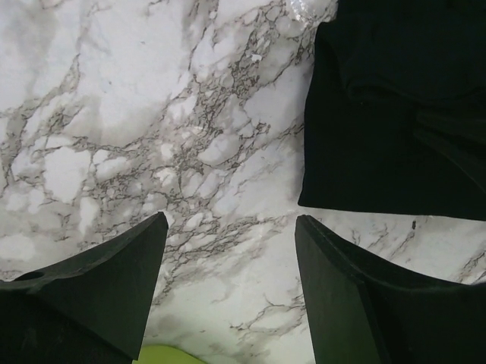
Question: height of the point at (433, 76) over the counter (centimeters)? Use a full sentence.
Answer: Measured up from the counter, the point at (433, 76) is at 2.3 cm.

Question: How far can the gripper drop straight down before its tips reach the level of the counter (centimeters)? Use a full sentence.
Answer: The tool tip's height over the counter is 12.9 cm.

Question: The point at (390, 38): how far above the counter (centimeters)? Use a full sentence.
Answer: Relative to the counter, the height of the point at (390, 38) is 1.6 cm.

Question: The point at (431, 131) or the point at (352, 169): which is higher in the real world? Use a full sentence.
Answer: The one that's higher is the point at (431, 131).

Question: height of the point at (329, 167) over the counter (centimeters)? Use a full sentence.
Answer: Relative to the counter, the height of the point at (329, 167) is 2.0 cm.

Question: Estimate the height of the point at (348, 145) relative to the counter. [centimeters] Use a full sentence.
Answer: The point at (348, 145) is 1.7 cm above the counter.

